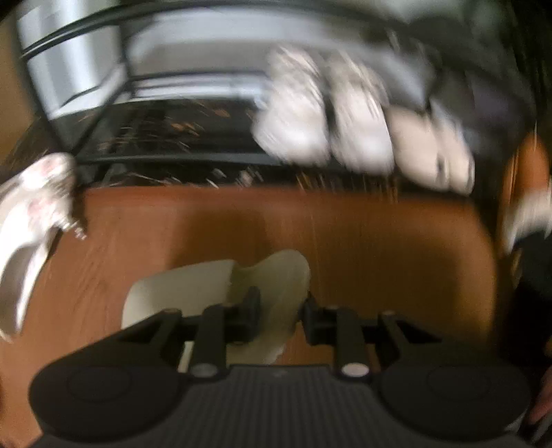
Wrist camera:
### Could you estimate how far point <247, 140> is from the camera, in cm?
Its depth is about 42.4 centimeters.

### what depth is point <362, 224> at
I need it in cm.
Around 35.4 centimeters.

### How far does the camera sit from point <292, 346>, in cm?
Roughly 25.9 centimeters.

### Would you say point <274, 195> or point <414, 330> is farther from the camera?
It's point <274, 195>.

